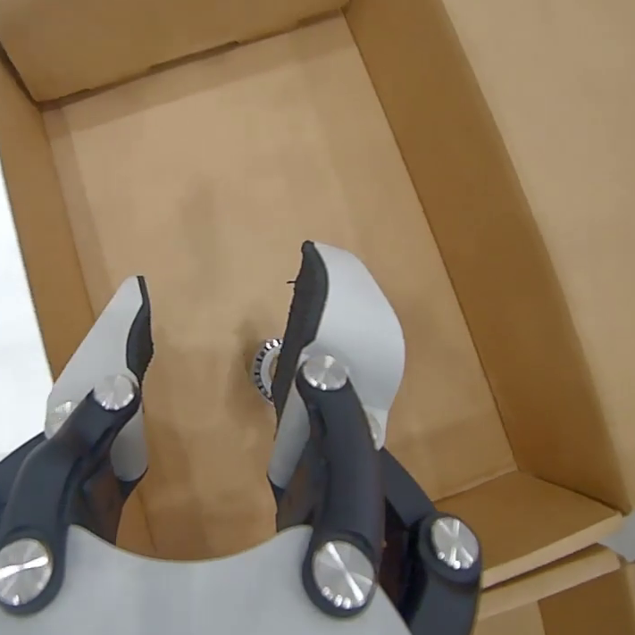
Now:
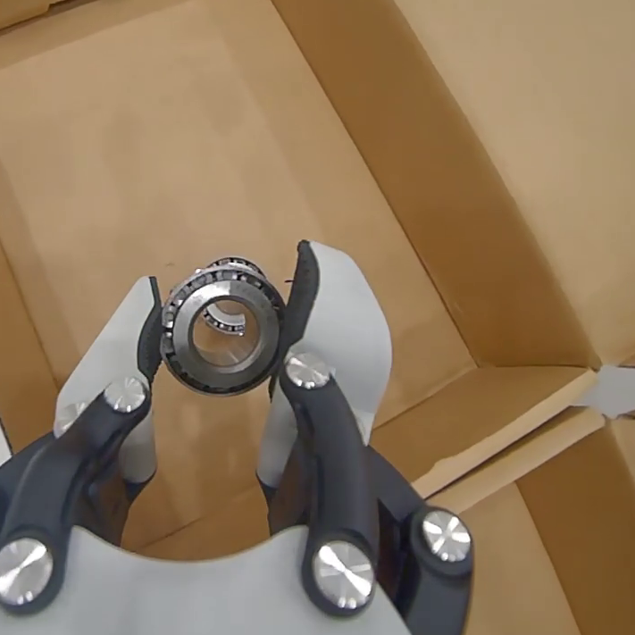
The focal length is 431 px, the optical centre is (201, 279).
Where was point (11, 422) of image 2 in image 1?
hidden
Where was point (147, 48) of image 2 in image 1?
[238, 114]
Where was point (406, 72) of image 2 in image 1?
[493, 185]
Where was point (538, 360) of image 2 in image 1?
[576, 487]
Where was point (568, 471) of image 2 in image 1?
[583, 593]
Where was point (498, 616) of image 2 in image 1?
out of view
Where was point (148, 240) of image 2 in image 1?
[217, 305]
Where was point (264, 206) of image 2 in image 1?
hidden
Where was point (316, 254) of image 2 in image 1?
moved
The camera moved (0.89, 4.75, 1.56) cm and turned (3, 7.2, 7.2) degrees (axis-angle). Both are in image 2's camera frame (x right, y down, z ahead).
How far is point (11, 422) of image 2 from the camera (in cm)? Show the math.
In image 1: hidden, so can't triangulate
Depth by eye ≈ 14.4 cm
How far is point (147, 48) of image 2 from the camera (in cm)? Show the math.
In image 1: (238, 114)
Lens distortion: small
With the camera's turn undone = (238, 114) rotated by (-3, -7.2, -7.2) degrees = (165, 139)
Parallax in y = 139 - 48 = 91 px
Pixels from centre = 139 - 279 = -140 px
Depth = (focal length * move down - pixels from centre * move ahead) / parallax = (431 * 4.75 - (-140) * 1.56) / 91 = (2047.25 - (-218.4)) / 91 = 2265.65 / 91 = 24.9 cm
